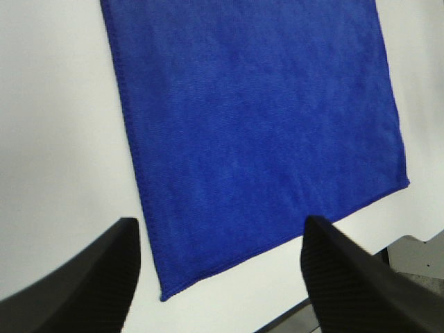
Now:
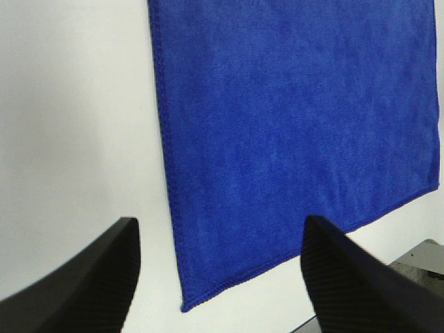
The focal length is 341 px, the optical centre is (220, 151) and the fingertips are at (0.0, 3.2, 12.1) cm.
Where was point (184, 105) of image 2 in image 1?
[148, 126]
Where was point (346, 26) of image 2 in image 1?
[291, 49]
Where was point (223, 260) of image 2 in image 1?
[196, 255]
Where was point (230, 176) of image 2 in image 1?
[196, 183]
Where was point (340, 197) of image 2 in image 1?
[304, 198]
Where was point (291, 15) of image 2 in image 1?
[237, 46]
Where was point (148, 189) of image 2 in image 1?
[122, 197]
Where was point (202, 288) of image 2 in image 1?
[177, 280]
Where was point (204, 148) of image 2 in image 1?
[169, 160]
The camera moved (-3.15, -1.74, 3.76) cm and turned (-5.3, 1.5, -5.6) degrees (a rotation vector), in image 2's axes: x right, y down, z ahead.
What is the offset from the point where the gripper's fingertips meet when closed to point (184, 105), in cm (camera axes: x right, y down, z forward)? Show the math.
In image 1: (148, 126)
Lens distortion: small
Without the rotation = (148, 126) rotated by (5.3, -1.5, 5.6) degrees = (142, 86)
Disparity in x = 142 - 184 = -42 px
Pixels from centre = 142 - 220 = -78 px
Depth = (focal length * move right - pixels from centre * move ahead) / disparity = (341 * (-3.15) - (-78) * 3.76) / (-42) = (-1074.15 - (-293.28)) / (-42) = -780.87 / (-42) = 18.6 cm
Right of the camera = (x - centre x) * depth / focal length = (184 - 220) * 18.6 / 341 = -2.0 cm
Down from the camera = (y - centre y) * depth / focal length = (105 - 151) * 18.6 / 341 = -2.5 cm
Offset = (right, down, depth) - fingertips = (-2.0, -2.5, 18.6) - (0.0, 3.2, 12.1) = (-2.0, -5.7, 6.5) cm
If I closed now, would that point be between the fingertips? no
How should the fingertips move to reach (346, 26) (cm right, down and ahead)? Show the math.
In image 1: (291, 49)
Lens distortion: small
Without the rotation = (291, 49) rotated by (5.3, -1.5, 5.6) degrees = (295, 22)
Disparity in x = 295 - 346 = -51 px
Pixels from centre = 295 - 220 = 75 px
Depth = (focal length * move right - pixels from centre * move ahead) / disparity = (341 * (-3.15) - 75 * 3.76) / (-51) = (-1074.15 - 282) / (-51) = -1356.15 / (-51) = 26.6 cm
Right of the camera = (x - centre x) * depth / focal length = (346 - 220) * 26.6 / 341 = 9.8 cm
Down from the camera = (y - centre y) * depth / focal length = (26 - 151) * 26.6 / 341 = -9.8 cm
Offset = (right, down, depth) - fingertips = (9.8, -9.8, 26.6) - (0.0, 3.2, 12.1) = (9.8, -13.0, 14.5) cm
If I closed now, would that point be between the fingertips? no
